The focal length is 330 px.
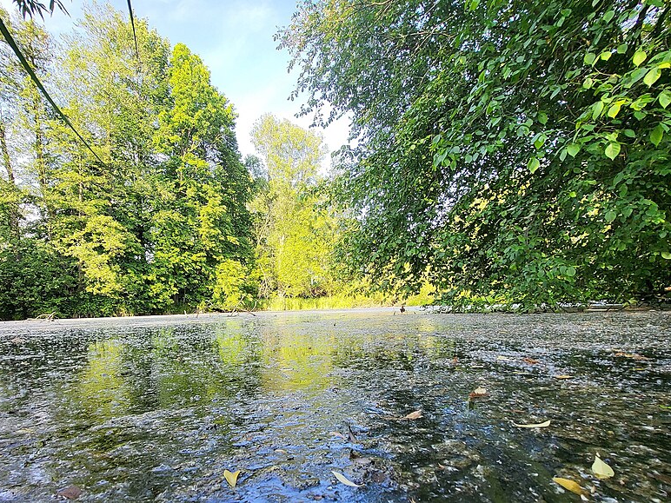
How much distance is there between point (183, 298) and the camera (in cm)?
1270

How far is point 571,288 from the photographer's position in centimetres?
259

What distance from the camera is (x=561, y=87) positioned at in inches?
80.0

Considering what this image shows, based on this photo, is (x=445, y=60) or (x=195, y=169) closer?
(x=445, y=60)

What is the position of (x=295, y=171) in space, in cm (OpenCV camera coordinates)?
(-232, -443, 1788)

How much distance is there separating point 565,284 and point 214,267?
12450 millimetres

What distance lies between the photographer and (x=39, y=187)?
9.44 meters

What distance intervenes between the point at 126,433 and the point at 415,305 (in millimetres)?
11659

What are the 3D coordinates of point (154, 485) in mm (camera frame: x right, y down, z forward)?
(-374, 479, 626)

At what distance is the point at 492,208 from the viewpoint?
10.2ft

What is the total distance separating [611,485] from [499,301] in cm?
327

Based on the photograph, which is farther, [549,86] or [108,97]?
[108,97]

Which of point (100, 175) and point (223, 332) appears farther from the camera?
point (100, 175)

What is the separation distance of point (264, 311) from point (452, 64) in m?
12.0

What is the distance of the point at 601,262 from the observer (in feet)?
10.9

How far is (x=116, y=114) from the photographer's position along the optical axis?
10854mm

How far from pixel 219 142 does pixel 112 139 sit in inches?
169

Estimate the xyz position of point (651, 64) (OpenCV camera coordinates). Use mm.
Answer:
(1335, -802, 1572)

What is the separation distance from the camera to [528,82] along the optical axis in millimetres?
2611

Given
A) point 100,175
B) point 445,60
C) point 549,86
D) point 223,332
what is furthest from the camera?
point 100,175

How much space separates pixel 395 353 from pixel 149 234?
12185 mm

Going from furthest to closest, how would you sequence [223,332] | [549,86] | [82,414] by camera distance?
1. [223,332]
2. [549,86]
3. [82,414]

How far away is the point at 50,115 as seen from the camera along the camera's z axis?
9520mm
